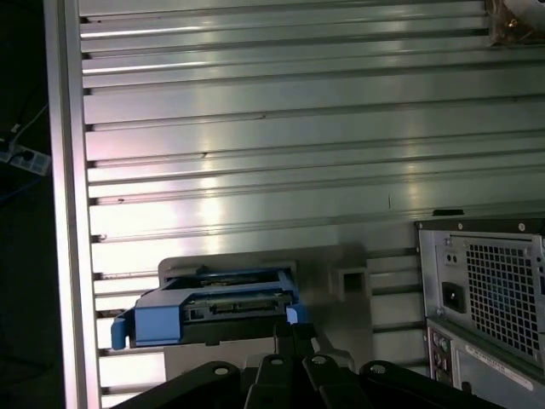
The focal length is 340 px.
The distance separating the disk at pixel 213,310 and the point at 428,170 is roughly 285 mm.
Between the point at 31,368 and the disk at pixel 213,310, the one that lies farther from the camera is the point at 31,368.
A straight line from the point at 459,331 to the point at 359,348 would be 100 mm long.
